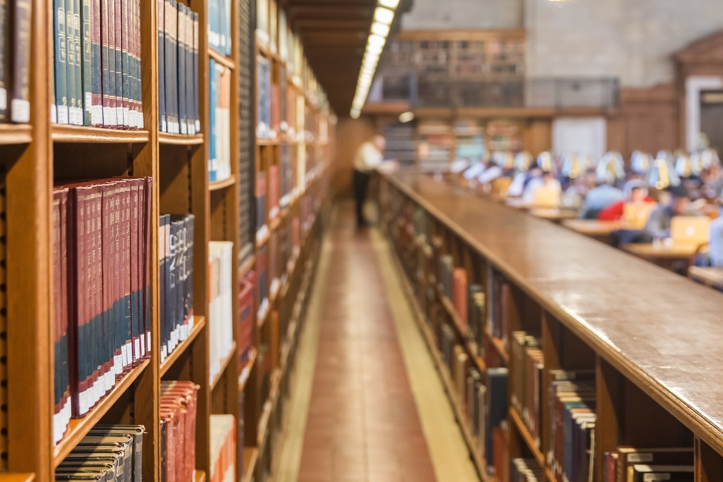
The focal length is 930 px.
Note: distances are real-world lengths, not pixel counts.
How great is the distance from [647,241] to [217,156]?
5580 mm

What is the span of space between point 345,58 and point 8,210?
761 cm

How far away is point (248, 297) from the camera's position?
130 inches

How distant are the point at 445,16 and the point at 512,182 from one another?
931 centimetres

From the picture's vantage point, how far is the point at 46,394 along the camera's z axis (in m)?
1.06

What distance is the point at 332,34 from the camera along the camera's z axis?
21.8ft

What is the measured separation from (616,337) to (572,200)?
30.9 feet

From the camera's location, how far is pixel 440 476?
13.8 feet

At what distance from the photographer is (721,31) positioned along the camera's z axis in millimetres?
20492

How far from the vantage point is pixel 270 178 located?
424 cm

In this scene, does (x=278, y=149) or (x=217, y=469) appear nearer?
(x=217, y=469)

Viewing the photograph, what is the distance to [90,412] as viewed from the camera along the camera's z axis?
1.28m

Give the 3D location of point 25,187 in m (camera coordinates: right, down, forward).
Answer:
(-0.38, -0.06, 1.03)

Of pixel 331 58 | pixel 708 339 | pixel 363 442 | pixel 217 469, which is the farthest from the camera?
pixel 331 58

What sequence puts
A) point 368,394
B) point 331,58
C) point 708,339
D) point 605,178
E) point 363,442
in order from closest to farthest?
point 708,339 → point 363,442 → point 368,394 → point 331,58 → point 605,178

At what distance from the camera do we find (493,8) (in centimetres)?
2101

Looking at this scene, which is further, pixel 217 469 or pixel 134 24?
pixel 217 469

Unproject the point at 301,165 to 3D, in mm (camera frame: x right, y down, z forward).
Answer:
(-442, -554, 6806)

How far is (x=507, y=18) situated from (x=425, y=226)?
14728 millimetres

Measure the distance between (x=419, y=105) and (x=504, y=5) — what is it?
3.24m

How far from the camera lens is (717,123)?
2194cm

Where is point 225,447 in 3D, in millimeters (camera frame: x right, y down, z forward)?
(-384, 582, 2613)

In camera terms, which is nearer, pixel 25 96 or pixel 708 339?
pixel 25 96
